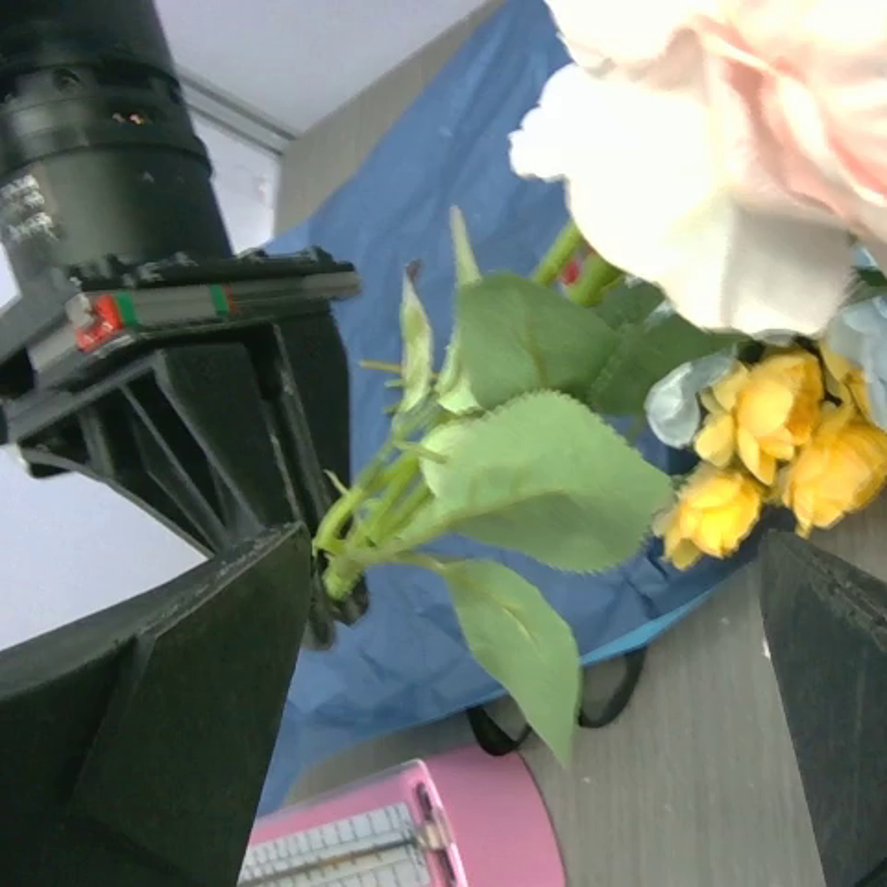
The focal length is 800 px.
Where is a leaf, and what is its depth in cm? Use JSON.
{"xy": [516, 632], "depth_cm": 15.5}
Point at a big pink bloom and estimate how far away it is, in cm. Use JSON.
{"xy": [756, 130], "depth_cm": 7.5}
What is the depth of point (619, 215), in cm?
8.6
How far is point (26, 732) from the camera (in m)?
0.068
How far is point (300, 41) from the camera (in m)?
0.727
